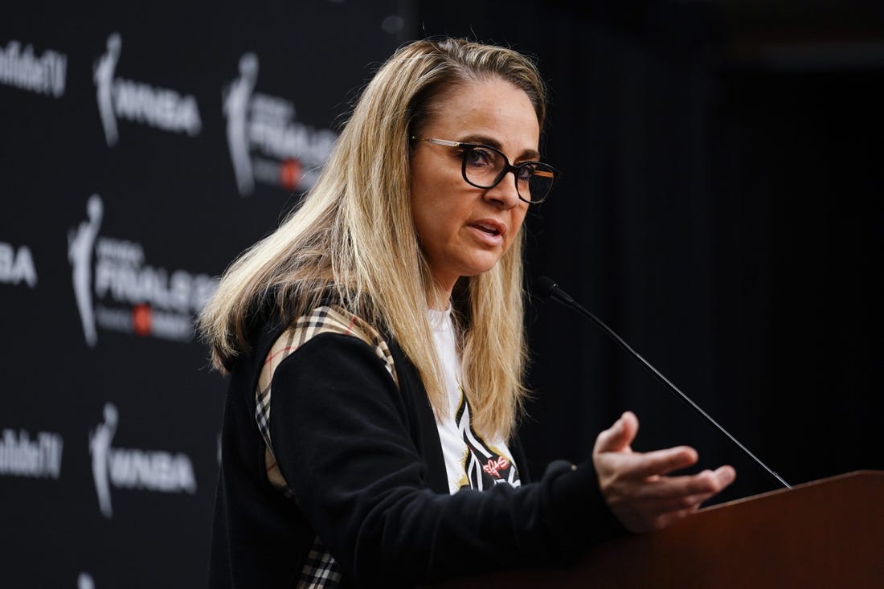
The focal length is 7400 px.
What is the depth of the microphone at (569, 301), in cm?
691.0
